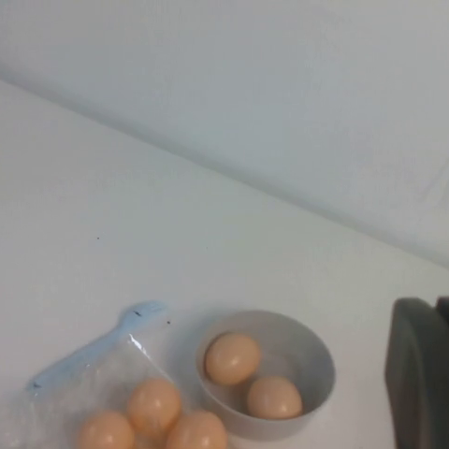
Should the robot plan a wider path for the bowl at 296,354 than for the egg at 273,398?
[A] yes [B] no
[A] yes
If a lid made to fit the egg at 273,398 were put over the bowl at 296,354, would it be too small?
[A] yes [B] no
[A] yes
